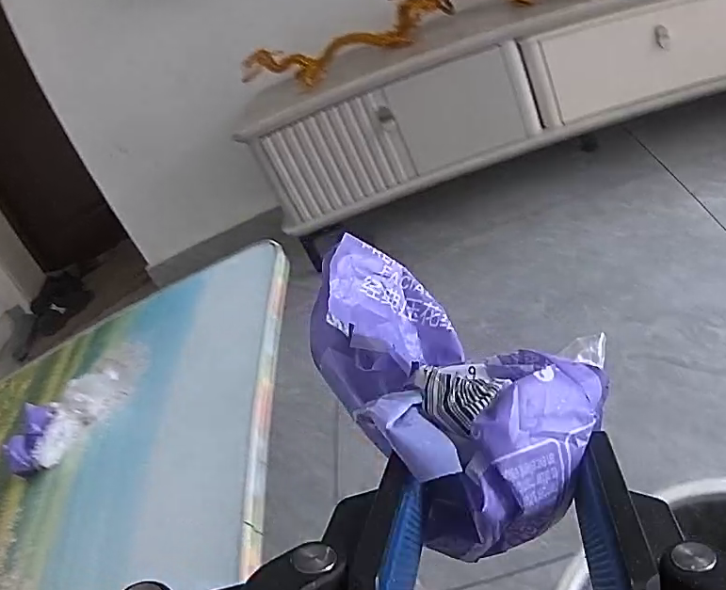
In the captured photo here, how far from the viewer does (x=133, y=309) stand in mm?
588

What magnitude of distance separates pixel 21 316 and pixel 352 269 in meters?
2.719

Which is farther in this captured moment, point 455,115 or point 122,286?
point 122,286

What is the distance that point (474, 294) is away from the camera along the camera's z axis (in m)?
1.104

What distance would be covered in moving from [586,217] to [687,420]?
0.560m

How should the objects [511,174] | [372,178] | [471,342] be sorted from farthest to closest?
[511,174] > [372,178] > [471,342]

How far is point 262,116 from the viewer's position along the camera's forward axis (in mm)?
1221

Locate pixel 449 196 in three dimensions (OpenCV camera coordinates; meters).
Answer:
(0.215, -0.250, 1.444)

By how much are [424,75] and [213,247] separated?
2.879 ft

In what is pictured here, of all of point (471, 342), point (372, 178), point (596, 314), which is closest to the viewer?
point (596, 314)

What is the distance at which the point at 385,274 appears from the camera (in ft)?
0.511

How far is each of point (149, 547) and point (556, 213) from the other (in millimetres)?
1087

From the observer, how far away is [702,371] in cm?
73.5

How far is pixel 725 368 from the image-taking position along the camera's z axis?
71.5 cm

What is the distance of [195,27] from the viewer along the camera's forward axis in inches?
52.45

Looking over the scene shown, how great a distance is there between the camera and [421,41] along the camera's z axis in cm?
118.1

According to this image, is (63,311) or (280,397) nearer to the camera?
(280,397)

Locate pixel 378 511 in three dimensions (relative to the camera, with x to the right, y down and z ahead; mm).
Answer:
(1, 38, 97)

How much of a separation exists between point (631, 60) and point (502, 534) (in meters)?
1.259

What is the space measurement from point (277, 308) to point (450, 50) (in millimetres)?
857

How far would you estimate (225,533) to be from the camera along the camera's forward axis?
29.8 cm

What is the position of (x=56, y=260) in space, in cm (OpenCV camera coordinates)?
(-147.8, -16.3, 248.7)

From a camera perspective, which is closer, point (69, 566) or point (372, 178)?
point (69, 566)
